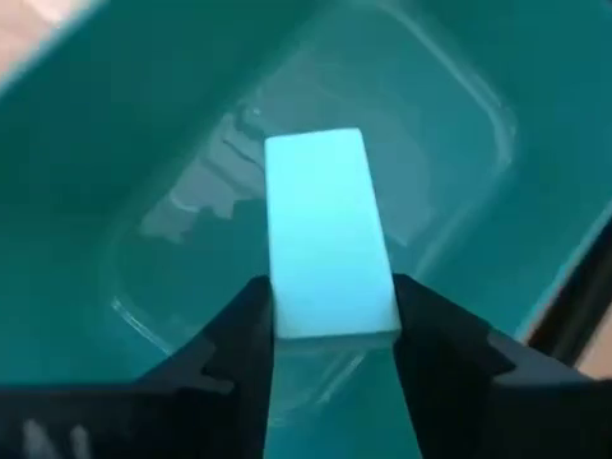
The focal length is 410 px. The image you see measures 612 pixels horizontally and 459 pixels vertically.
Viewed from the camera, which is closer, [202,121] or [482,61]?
[202,121]

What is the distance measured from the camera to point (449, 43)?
0.236 metres

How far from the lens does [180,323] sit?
203 mm

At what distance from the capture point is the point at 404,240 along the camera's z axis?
230mm

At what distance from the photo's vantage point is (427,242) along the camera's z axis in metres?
0.232

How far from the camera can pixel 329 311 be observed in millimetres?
95

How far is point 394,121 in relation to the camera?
23.1 centimetres

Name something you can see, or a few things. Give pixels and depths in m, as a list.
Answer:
- light cyan bar block (320,230): 0.105 m

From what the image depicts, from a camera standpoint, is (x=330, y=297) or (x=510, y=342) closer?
(x=510, y=342)

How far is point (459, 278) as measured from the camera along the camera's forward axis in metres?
0.210

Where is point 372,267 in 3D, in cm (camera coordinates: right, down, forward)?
(1.6, 0.9, 10.0)

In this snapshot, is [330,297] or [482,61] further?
[482,61]

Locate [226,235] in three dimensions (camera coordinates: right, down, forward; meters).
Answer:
(-0.041, 0.003, 0.208)

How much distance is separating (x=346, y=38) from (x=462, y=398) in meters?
0.207

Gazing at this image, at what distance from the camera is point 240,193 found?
21.1 cm

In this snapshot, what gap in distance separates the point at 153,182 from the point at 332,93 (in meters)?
0.105

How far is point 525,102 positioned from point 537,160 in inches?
1.25

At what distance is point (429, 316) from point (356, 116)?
0.164 meters
